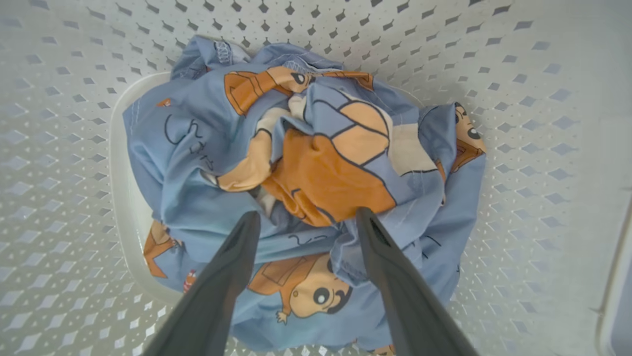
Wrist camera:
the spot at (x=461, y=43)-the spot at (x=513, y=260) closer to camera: The spot at (x=461, y=43).
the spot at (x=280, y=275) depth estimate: 110 mm.
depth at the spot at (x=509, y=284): 132 mm.
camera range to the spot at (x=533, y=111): 112 mm.
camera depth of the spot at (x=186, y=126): 110 mm.
